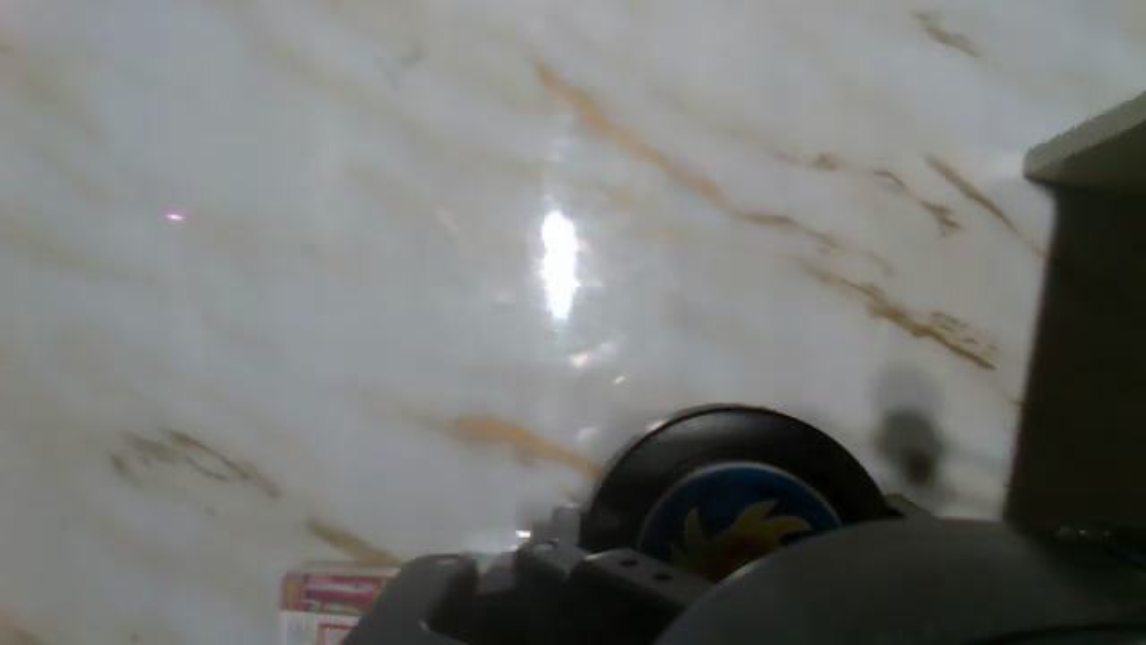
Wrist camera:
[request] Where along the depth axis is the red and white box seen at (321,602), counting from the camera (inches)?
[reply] 12.6
